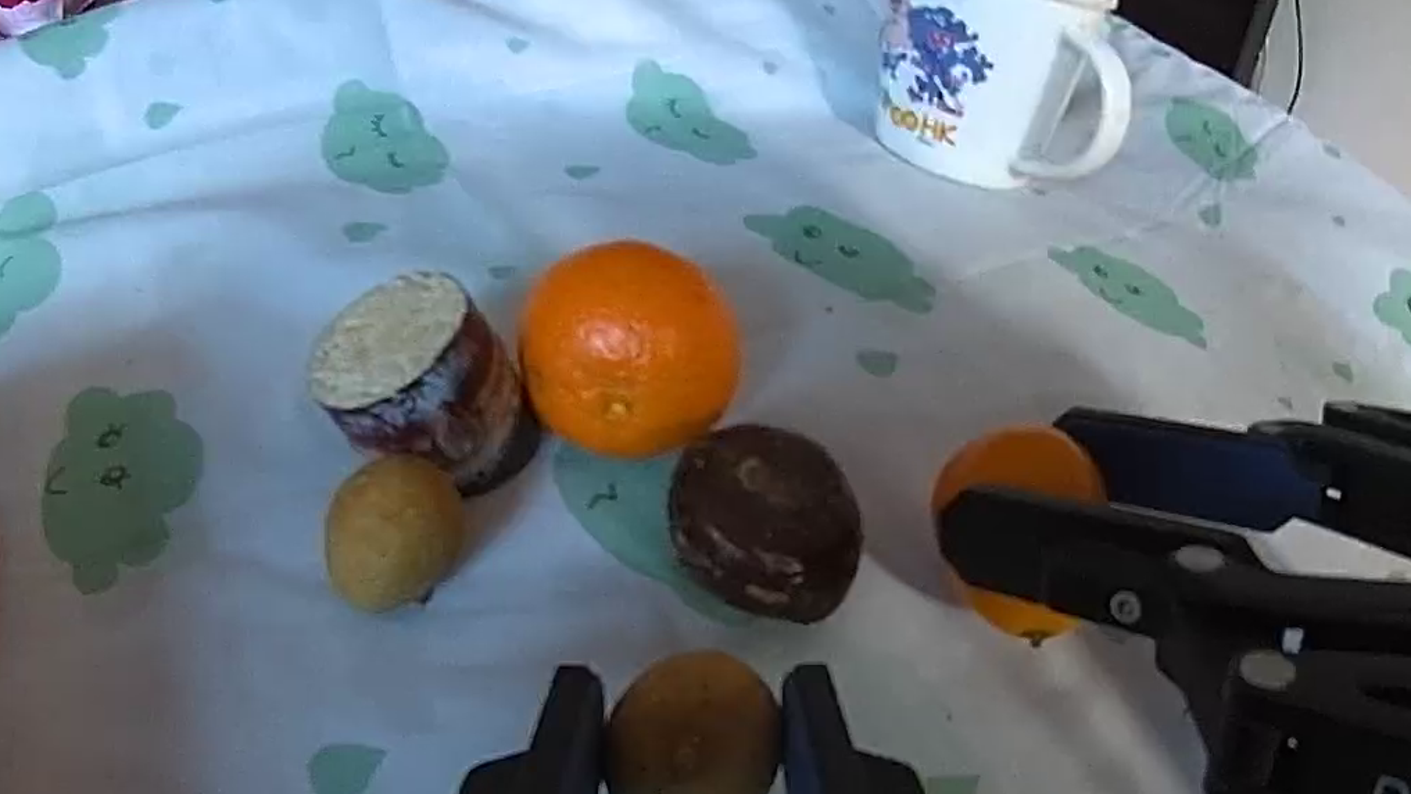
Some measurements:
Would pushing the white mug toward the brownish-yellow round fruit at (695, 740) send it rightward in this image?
No
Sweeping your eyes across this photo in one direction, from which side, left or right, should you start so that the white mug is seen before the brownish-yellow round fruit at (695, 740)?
Right
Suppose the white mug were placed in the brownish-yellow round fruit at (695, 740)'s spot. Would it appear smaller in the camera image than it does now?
No
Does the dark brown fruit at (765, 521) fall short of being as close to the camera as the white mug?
No
